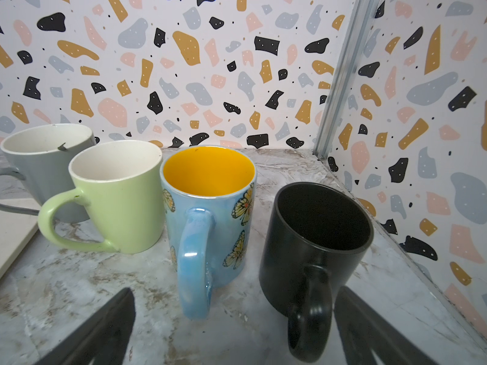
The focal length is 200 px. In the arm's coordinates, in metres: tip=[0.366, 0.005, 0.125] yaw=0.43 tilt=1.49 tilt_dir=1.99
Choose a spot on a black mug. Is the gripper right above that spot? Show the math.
Black mug: pixel (317, 255)
Where the gripper would land: below the image
Offset right in the image ≈ 0.059 m
Offset up in the image ≈ 0.043 m
Image right, in the arm's axes = (cos(yaw), sin(yaw)) = (cos(0.43), sin(0.43)) = (0.909, 0.417)
Image up, in the arm's axes = (-sin(yaw), cos(yaw)) = (-0.417, 0.909)
Move = offset right × image right + offset up × image up = 0.059 × (0.909, 0.417) + 0.043 × (-0.417, 0.909) = (0.036, 0.064) m
New position = tip + move = (0.366, 0.005) + (0.036, 0.064) = (0.402, 0.069) m
Length of the move = √(0.036² + 0.064²) = 0.073 m
Lined up (within 0.02 m)? 0.073 ≥ 0.02, so no
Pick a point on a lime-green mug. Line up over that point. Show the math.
Lime-green mug: pixel (115, 169)
Where the gripper would land: below the image
Offset right in the image ≈ -0.132 m
Offset up in the image ≈ 0.143 m
Image right, in the arm's axes = (cos(yaw), sin(yaw)) = (cos(0.43), sin(0.43)) = (0.909, 0.417)
Image up, in the arm's axes = (-sin(yaw), cos(yaw)) = (-0.417, 0.909)
Move = offset right × image right + offset up × image up = -0.132 × (0.909, 0.417) + 0.143 × (-0.417, 0.909) = (-0.180, 0.075) m
New position = tip + move = (0.366, 0.005) + (-0.180, 0.075) = (0.186, 0.080) m
Length of the move = √((-0.180)² + 0.075²) = 0.195 m
Lined up before moving (within 0.02 m)? 0.195 ≥ 0.02, so no
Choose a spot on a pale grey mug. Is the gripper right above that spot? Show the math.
Pale grey mug: pixel (40, 168)
Where the gripper would land: below the image
Offset right in the image ≈ -0.199 m
Offset up in the image ≈ 0.128 m
Image right, in the arm's axes = (cos(yaw), sin(yaw)) = (cos(0.43), sin(0.43)) = (0.909, 0.417)
Image up, in the arm's axes = (-sin(yaw), cos(yaw)) = (-0.417, 0.909)
Move = offset right × image right + offset up × image up = -0.199 × (0.909, 0.417) + 0.128 × (-0.417, 0.909) = (-0.234, 0.033) m
New position = tip + move = (0.366, 0.005) + (-0.234, 0.033) = (0.132, 0.038) m
Length of the move = √((-0.234)² + 0.033²) = 0.236 m
Lined up (within 0.02 m)? 0.236 ≥ 0.02, so no
